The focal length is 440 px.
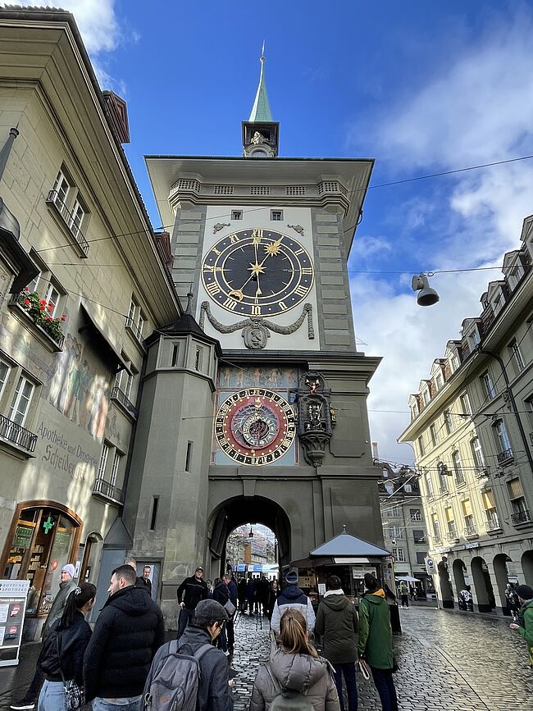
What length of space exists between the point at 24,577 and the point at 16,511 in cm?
155

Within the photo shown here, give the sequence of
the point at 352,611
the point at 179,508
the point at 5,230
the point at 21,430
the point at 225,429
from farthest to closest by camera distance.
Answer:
the point at 225,429
the point at 179,508
the point at 21,430
the point at 5,230
the point at 352,611

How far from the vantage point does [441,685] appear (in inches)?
291

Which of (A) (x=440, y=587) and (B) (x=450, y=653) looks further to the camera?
(A) (x=440, y=587)

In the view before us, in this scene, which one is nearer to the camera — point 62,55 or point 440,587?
point 62,55

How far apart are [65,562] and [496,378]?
78.7ft

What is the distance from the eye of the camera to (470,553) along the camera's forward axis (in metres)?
28.8

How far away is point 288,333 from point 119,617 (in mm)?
18513

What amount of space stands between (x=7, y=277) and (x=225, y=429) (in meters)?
11.8

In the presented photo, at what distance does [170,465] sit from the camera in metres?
15.6

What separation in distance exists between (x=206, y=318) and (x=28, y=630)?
47.2 feet

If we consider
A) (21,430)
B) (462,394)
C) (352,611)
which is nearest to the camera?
(352,611)

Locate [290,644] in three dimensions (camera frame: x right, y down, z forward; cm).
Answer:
(17, 199, 303)

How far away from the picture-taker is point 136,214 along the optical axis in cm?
1516

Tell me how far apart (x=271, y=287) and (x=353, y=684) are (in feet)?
61.2

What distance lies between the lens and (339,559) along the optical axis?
12680 millimetres

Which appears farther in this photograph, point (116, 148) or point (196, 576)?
point (116, 148)

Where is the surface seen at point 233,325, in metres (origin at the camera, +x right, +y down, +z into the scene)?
(-1.62, -1.48, 21.48)

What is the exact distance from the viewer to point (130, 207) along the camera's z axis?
48.6 ft

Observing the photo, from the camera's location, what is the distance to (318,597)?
13.1 m

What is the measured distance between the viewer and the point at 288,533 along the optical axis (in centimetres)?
1816

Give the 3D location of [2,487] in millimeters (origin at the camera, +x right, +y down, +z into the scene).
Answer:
(-5537, 2764, 9195)

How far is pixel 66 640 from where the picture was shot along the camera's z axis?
3.56 metres
